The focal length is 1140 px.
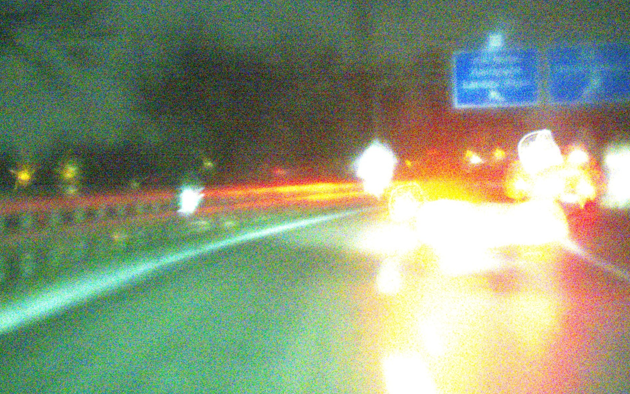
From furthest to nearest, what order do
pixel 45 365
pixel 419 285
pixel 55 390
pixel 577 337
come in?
pixel 419 285, pixel 577 337, pixel 45 365, pixel 55 390

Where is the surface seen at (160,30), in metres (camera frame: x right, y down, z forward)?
(-5.45, -5.83, 40.08)

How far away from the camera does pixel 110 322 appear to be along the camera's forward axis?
1157cm

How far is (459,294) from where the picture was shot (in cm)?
1467

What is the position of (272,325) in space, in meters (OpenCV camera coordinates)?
(-0.43, 1.29, 11.48)

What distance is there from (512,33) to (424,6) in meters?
4.88

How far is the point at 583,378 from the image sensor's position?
28.7 ft

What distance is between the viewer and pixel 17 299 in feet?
42.0

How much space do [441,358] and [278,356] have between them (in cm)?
138

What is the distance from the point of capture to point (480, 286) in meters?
14.7

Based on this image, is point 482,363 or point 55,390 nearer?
point 55,390

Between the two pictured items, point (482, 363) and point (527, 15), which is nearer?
point (482, 363)

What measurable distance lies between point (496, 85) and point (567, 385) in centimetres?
5315

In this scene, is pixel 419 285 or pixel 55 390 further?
pixel 419 285

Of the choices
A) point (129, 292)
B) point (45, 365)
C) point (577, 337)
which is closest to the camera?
point (45, 365)

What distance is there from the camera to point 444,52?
200 ft

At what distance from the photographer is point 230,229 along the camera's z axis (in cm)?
2745

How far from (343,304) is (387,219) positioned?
49.0m

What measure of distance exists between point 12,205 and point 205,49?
81.3 ft

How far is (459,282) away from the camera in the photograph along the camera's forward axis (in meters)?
14.7

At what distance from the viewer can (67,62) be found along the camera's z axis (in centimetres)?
2593

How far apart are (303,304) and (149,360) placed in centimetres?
433

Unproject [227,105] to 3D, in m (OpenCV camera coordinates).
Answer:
(-3.11, -3.25, 40.58)
